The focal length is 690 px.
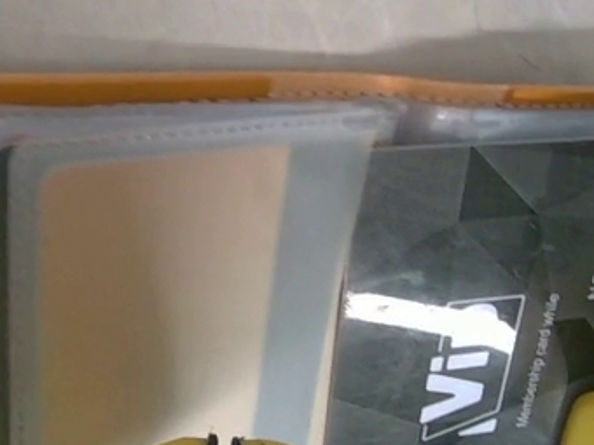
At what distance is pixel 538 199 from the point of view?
0.11 meters

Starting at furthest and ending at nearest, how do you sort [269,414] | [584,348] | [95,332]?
1. [584,348]
2. [269,414]
3. [95,332]

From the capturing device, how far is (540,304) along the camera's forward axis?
0.406 feet

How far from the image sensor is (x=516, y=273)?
0.389 ft

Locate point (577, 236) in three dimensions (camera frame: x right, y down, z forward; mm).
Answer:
(47, 2, 121)

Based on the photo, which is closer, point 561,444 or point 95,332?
point 95,332

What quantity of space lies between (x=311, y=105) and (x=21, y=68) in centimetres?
3.8

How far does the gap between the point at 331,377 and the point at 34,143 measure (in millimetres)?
62

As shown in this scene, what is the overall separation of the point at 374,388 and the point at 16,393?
59 mm

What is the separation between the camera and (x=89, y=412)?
0.293ft

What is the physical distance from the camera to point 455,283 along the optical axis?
0.376 feet

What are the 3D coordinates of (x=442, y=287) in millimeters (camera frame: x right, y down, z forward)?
(23, 10, 114)

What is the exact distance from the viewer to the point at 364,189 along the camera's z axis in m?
0.10

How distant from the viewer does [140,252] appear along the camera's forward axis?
0.08 metres

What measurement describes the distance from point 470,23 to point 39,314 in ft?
0.27

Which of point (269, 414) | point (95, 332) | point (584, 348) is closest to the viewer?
point (95, 332)

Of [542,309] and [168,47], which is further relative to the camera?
[542,309]

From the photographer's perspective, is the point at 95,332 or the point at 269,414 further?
the point at 269,414

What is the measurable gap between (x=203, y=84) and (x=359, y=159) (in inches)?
0.97

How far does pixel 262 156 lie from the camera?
90mm

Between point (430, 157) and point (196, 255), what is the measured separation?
0.04 meters

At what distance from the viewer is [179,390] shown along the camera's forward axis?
0.315ft

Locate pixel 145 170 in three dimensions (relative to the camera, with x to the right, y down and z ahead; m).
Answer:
(-0.018, -0.006, 0.081)
